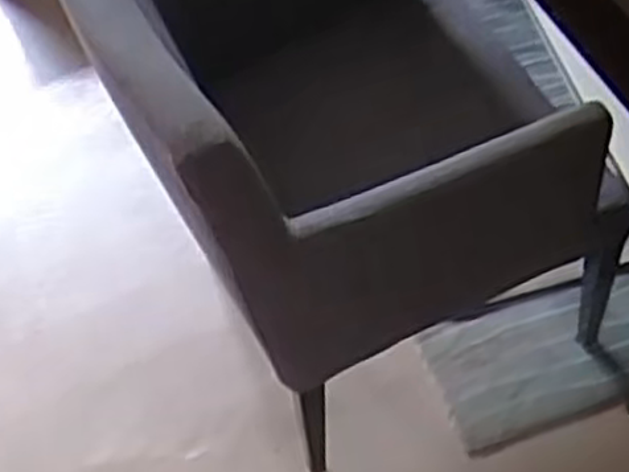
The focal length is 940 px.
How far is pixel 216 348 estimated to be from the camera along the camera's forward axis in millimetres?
1583

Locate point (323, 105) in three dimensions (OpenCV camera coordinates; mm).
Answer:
(15, -219, 1590)

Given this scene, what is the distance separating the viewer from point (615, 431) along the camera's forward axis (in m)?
1.441

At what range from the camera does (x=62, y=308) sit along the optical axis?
1.782 metres

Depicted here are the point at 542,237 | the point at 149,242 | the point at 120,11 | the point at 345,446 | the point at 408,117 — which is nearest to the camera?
the point at 120,11

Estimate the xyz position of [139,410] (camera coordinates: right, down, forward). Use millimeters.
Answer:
(-289, 289, 1556)

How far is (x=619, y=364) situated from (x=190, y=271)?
728 millimetres

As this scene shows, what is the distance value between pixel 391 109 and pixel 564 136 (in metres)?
0.648

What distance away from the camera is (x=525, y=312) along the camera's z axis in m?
1.576

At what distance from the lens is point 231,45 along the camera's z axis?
145.1 cm

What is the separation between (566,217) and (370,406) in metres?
0.522

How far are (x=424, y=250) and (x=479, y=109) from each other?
68.7cm

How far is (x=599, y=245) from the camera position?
4.059 feet

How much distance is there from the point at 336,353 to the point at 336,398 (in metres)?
0.365

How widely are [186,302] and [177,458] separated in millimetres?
263

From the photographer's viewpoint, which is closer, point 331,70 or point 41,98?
point 331,70

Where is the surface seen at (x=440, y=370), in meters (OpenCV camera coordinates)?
(0.207, 0.221, 1.532)

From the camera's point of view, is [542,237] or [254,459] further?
[254,459]

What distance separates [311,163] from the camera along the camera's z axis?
165.0cm

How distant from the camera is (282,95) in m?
1.548

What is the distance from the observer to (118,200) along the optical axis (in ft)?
6.187

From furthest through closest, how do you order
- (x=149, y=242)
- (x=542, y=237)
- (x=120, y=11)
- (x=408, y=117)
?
(x=149, y=242), (x=408, y=117), (x=542, y=237), (x=120, y=11)

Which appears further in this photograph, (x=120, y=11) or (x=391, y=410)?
(x=391, y=410)
